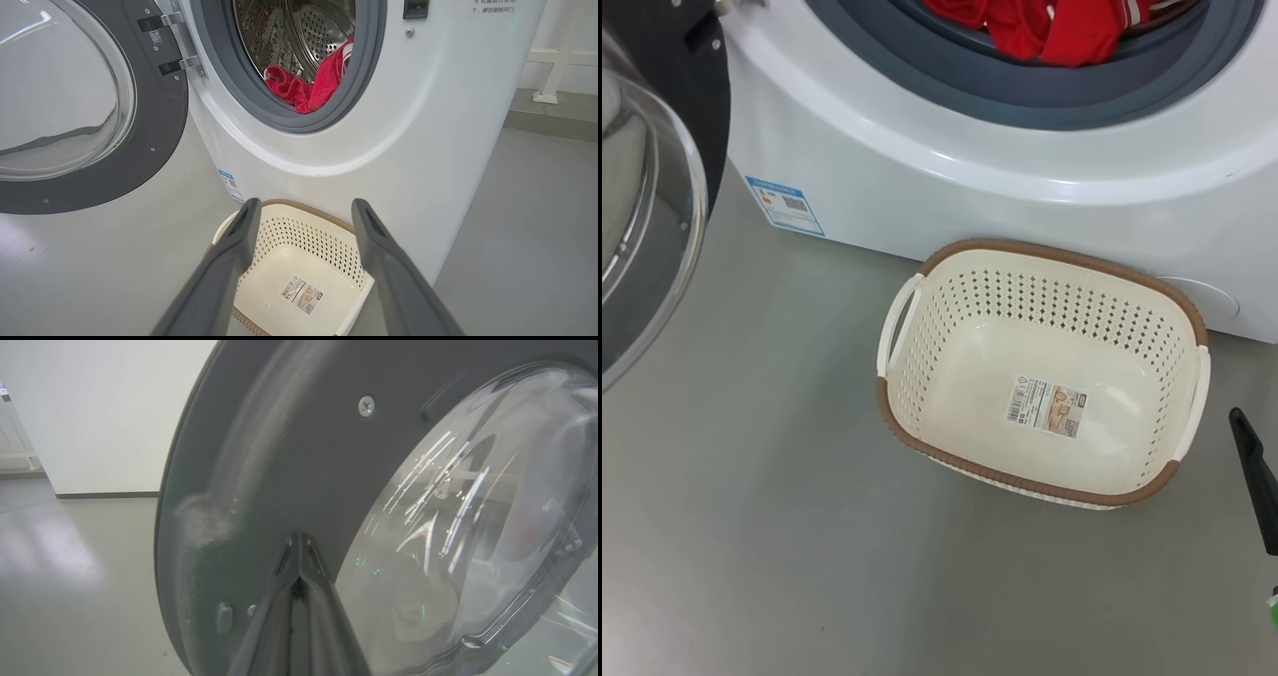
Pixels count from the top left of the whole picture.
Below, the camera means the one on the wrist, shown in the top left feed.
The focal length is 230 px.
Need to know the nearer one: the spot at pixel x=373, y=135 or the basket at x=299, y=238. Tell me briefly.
The spot at pixel x=373, y=135, by the look of it.
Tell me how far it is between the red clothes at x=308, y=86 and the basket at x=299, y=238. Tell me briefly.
It comes to 0.347 meters.
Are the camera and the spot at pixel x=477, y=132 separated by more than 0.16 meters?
yes
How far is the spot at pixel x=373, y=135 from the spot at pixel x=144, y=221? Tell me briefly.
I'd say 0.789 meters.
